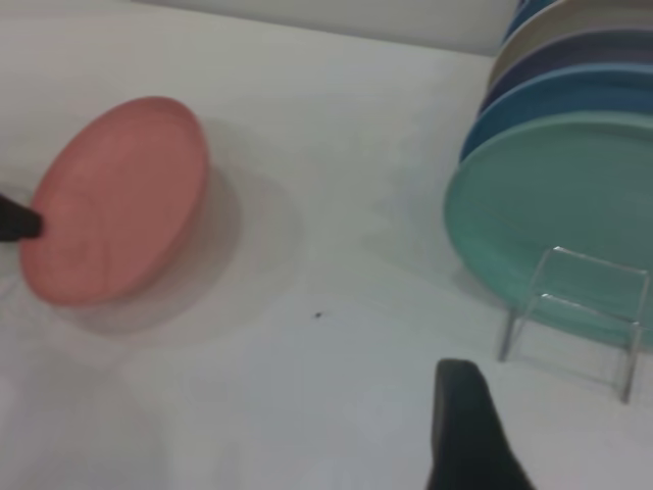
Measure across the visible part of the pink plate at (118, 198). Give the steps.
Actual span ≈ 20.6 cm
Edges: (50, 302), (181, 105)
Span in pixels = √((181 − 50)² + (302 − 105)²) = 237 px
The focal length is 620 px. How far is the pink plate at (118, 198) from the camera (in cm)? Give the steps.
Depth = focal length × actual span ÷ span in pixels = 620 × 20.6 ÷ 237 = 53.9 cm
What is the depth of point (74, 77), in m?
0.766
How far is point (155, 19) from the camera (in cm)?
80.8
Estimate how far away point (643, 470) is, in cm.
40.9
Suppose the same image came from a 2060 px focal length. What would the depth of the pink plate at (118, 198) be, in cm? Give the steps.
Depth = focal length × actual span ÷ span in pixels = 2060 × 20.6 ÷ 237 = 179.1 cm
